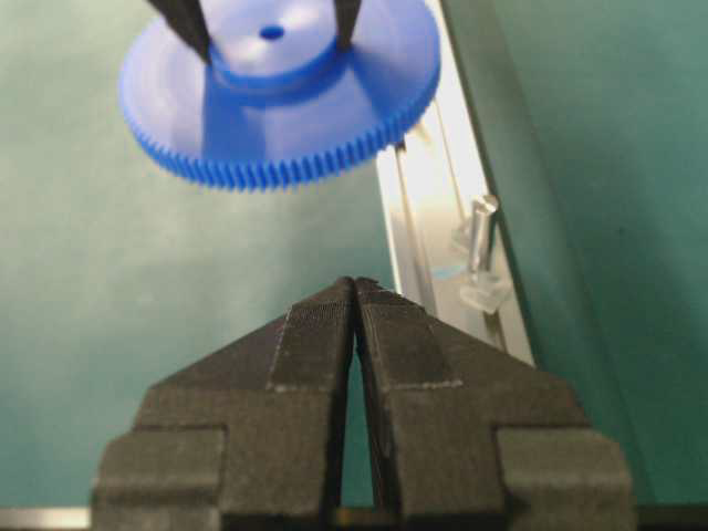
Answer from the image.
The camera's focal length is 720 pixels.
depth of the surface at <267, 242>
Approximately 392 millimeters.
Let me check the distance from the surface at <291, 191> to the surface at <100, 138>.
Approximately 134 millimeters.
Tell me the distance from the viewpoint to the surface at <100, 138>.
Approximately 448 millimeters.
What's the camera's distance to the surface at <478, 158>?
Approximately 380 millimeters.
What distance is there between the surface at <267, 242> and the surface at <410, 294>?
Approximately 92 millimeters.
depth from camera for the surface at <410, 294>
Approximately 344 millimeters.
